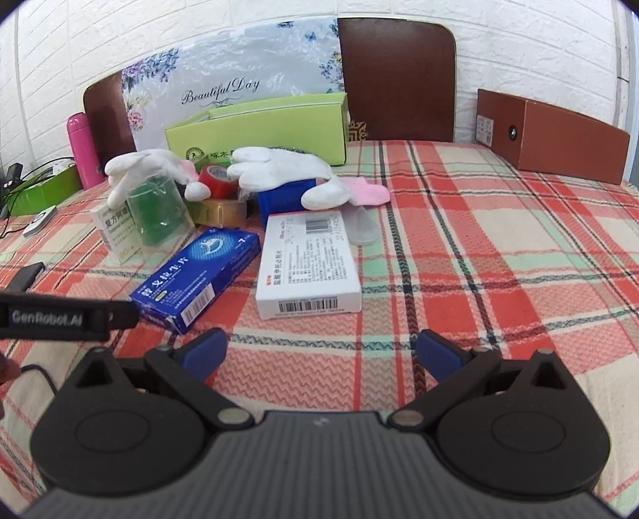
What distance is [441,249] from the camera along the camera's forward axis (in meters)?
0.238

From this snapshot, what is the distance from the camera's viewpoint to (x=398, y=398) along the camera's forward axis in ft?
0.448

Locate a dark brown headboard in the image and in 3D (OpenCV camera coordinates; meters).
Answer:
[395,76], at (0.134, -0.329, 0.447)

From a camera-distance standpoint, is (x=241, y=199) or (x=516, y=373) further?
(x=241, y=199)

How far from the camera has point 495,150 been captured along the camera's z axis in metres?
0.424

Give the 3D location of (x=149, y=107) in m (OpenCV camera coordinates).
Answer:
(-0.370, -0.331, 0.503)

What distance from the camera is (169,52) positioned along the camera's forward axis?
1.432ft

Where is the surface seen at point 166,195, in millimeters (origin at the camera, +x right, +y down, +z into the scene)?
(-146, -61, 250)

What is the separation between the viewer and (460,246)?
0.789ft

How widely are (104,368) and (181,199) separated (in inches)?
9.40

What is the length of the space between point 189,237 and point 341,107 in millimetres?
247

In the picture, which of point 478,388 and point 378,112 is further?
point 378,112

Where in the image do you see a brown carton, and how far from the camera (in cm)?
(551, 136), 31.7 cm

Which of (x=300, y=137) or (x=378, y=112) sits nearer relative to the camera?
(x=300, y=137)

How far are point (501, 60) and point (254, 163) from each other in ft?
1.767

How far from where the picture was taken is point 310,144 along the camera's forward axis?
38.5 cm

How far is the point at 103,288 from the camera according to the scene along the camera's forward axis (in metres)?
0.224

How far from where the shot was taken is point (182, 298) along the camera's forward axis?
18.4cm

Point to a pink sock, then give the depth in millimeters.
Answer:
[370, 194], 300 millimeters

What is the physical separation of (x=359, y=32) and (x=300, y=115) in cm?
23.4
